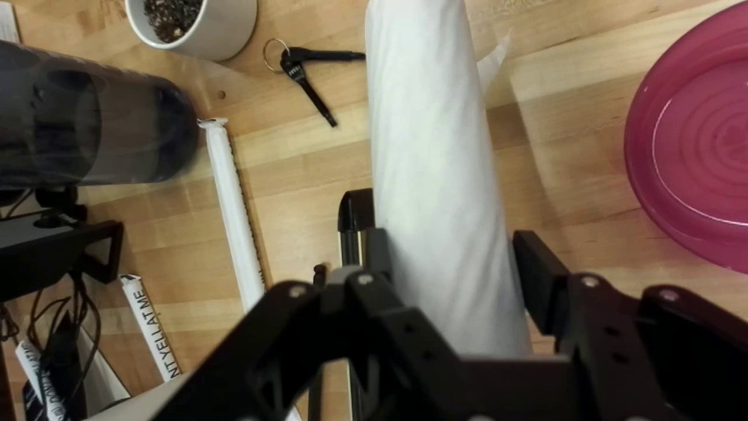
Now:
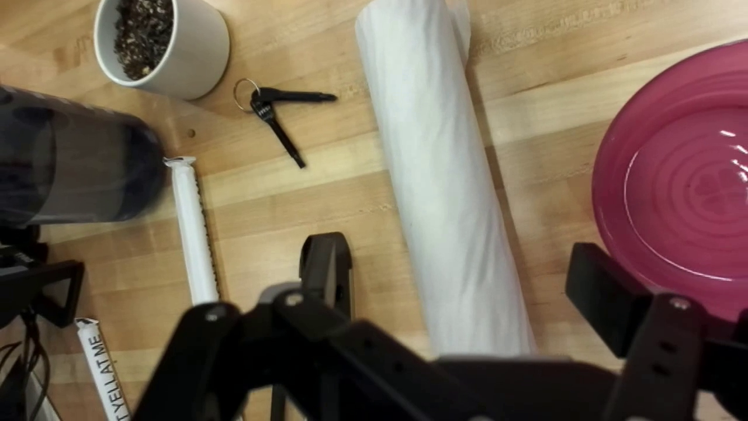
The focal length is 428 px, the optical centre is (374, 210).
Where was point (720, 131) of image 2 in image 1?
[745, 83]
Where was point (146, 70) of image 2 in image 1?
[177, 32]
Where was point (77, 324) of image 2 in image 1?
[121, 280]
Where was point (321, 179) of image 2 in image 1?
[352, 138]
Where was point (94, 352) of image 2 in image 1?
[140, 305]
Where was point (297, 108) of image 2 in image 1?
[327, 67]
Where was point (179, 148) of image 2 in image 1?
[210, 110]
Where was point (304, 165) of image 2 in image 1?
[335, 124]
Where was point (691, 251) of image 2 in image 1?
[714, 198]
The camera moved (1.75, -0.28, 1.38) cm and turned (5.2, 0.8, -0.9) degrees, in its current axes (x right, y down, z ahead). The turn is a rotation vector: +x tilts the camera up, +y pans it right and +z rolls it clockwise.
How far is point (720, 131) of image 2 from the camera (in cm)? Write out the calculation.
In image 1: (745, 83)
Lens distortion: small
Without the rotation = (745, 83) rotated by (-5.2, -0.8, 0.9) degrees = (728, 131)
Disparity in x = 728 - 720 = 8 px, too small to triangulate
Depth by eye ≈ 21.1 cm
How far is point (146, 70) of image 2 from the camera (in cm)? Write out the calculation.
In image 1: (177, 32)
Lens distortion: small
Without the rotation = (177, 32) rotated by (-5.2, -0.8, 0.9) degrees = (179, 72)
Disparity in x = 179 - 146 = 33 px
Pixels from centre = 179 - 374 = -195 px
Depth = (focal length · move right - pixels from centre · move ahead) / disparity = (428 · 1.75 - (-195) · 1.38) / 33 = (749 - (-269.1)) / 33 = 1018.1 / 33 = 30.9 cm
